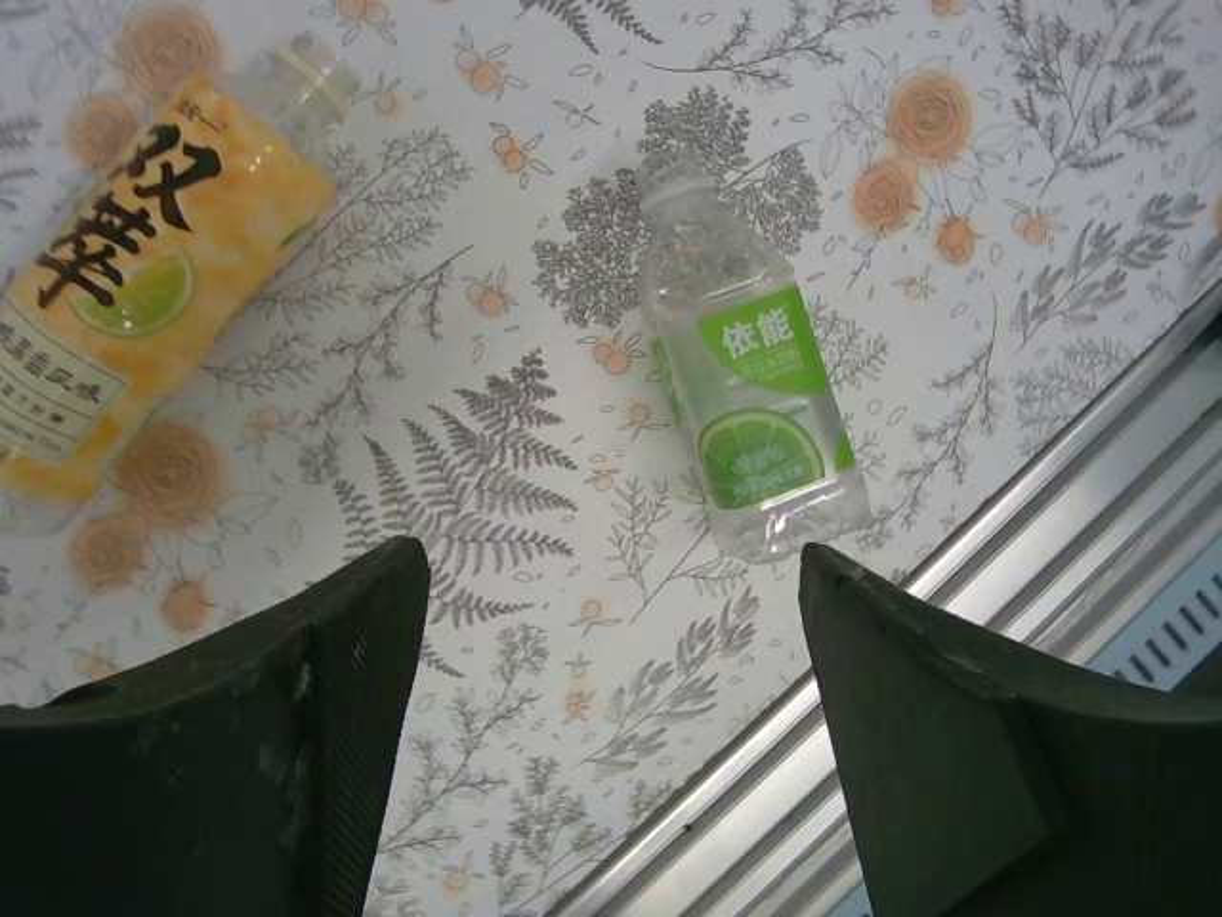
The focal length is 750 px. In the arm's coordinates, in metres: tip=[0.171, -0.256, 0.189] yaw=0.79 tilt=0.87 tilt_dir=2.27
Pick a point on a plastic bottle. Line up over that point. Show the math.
Plastic bottle: pixel (755, 383)
Spot straight below the gripper: (571, 502)
Gap right in the image ≈ 0.065 m
Gap up in the image ≈ 0.046 m
Image right, in the arm's axes = (cos(yaw), sin(yaw)) = (cos(0.79), sin(0.79)) = (0.704, 0.710)
Image up, in the arm's axes = (-sin(yaw), cos(yaw)) = (-0.710, 0.704)
Move = gap right * image right + gap up * image up = 0.065 * (0.704, 0.710) + 0.046 * (-0.710, 0.704) = (0.013, 0.079) m
Goal = tip + move = (0.171, -0.256) + (0.013, 0.079) = (0.184, -0.177) m
Length of the move = sqrt(0.013^2 + 0.079^2) = 0.080 m
Lined up before the move (within 0.02 m)? 0.080 >= 0.02, so no
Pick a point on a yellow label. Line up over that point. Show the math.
Yellow label: pixel (134, 287)
Spot straight below the gripper: (571, 502)
Gap right in the image ≈ -0.152 m
Gap up in the image ≈ 0.078 m
Image right, in the arm's axes = (cos(yaw), sin(yaw)) = (cos(0.79), sin(0.79)) = (0.704, 0.710)
Image up, in the arm's axes = (-sin(yaw), cos(yaw)) = (-0.710, 0.704)
Move = gap right * image right + gap up * image up = -0.152 * (0.704, 0.710) + 0.078 * (-0.710, 0.704) = (-0.162, -0.053) m
Goal = tip + move = (0.171, -0.256) + (-0.162, -0.053) = (0.009, -0.309) m
Length of the move = sqrt((-0.162)^2 + (-0.053)^2) = 0.170 m
Lined up before the move (within 0.02 m)? 0.170 >= 0.02, so no
